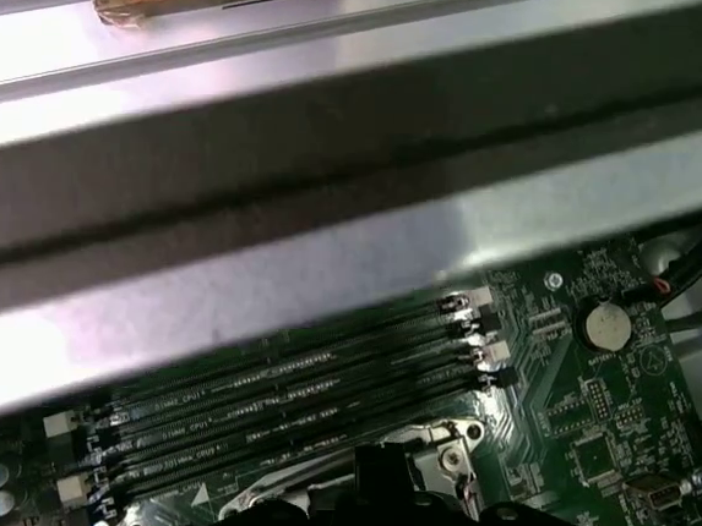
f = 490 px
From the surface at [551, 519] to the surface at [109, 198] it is 10.7 centimeters.
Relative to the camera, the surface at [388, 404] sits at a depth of 18.1 centimeters.
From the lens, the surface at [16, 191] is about 3.4 centimeters away.
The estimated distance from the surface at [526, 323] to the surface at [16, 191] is 19.0 centimeters.
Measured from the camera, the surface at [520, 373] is 19.2 centimeters away.
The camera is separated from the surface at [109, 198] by 3.5 centimeters.
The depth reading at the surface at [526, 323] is 19.6 centimeters.
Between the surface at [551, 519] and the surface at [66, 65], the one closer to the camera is the surface at [551, 519].
